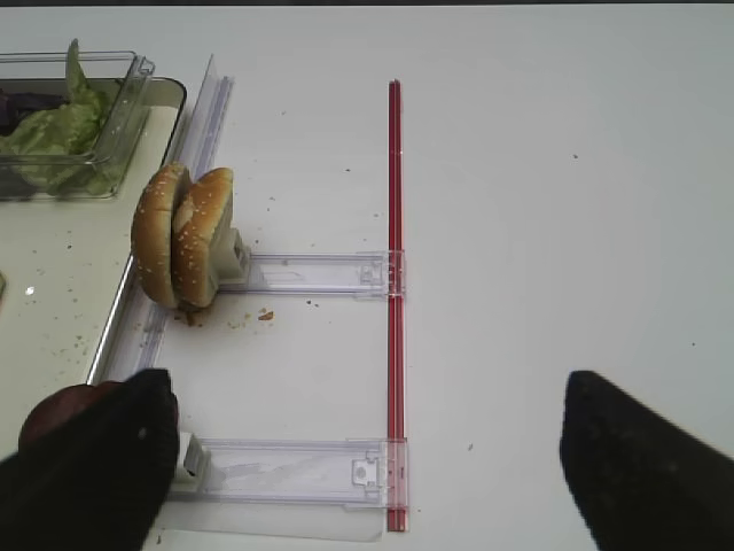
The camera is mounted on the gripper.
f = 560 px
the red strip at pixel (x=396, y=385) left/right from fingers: 2 centimetres to the right
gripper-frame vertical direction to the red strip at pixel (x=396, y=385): down
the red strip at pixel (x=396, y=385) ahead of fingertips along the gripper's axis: 20 centimetres
